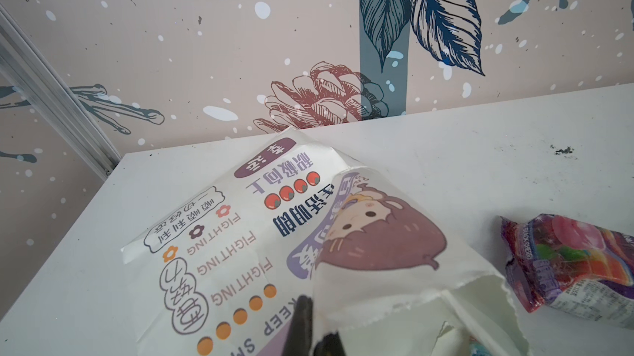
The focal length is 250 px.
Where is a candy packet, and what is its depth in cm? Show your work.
Position in the image: (581, 268)
Edges: (577, 315), (593, 225)
Size in the image = √((593 - 577)² + (315 - 225)²) = 91 px
Real size ≈ 7.5 cm
Depth = focal length × real size / size in the image = 250 × 7.5 / 91 = 20.6 cm
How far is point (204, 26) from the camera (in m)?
0.404
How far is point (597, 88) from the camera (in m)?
0.478
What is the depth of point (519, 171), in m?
0.355
